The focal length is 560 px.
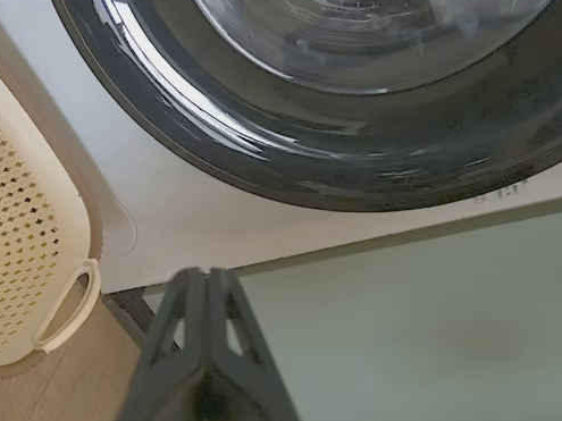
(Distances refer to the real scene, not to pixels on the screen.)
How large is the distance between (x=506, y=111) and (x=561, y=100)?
3.7 centimetres

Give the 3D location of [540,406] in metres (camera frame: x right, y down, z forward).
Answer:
(0.330, 0.252, 0.756)

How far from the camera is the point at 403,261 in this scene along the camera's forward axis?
0.618 meters

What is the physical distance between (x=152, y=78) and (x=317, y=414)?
579 mm

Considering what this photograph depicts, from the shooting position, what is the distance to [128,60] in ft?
1.493

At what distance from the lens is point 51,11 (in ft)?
1.545

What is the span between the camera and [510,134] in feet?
1.503

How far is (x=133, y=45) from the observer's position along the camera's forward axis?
450mm

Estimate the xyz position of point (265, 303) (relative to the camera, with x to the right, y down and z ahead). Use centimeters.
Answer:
(-2.0, 11.5, 68.9)

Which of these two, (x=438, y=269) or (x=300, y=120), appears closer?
(x=300, y=120)

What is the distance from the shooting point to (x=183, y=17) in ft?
1.488

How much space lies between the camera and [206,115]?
478 mm

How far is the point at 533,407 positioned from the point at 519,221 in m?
0.324

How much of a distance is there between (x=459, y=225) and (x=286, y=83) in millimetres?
232

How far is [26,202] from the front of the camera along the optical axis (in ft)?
1.804

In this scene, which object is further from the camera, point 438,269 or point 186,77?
point 438,269

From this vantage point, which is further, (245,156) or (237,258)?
(237,258)

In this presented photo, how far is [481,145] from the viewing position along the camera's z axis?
466mm

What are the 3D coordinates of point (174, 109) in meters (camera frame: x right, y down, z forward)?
(-0.092, -0.086, 0.476)

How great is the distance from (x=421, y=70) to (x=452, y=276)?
0.254 meters

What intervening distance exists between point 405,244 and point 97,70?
0.353 meters
